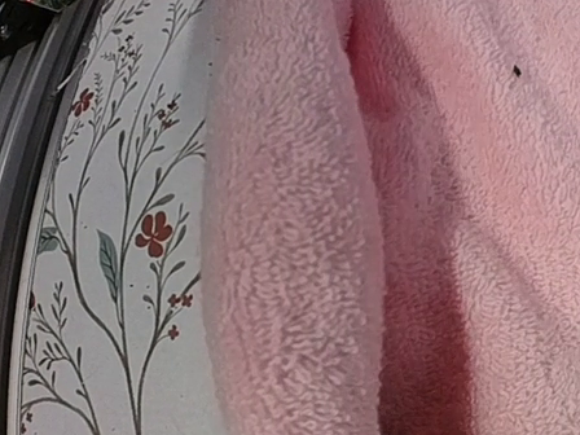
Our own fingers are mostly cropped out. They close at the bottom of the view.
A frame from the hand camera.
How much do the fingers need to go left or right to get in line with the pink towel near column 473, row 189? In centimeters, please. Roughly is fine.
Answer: right 4
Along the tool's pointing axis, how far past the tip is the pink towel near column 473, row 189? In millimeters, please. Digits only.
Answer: 25
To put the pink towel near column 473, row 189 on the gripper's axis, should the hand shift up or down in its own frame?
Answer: up
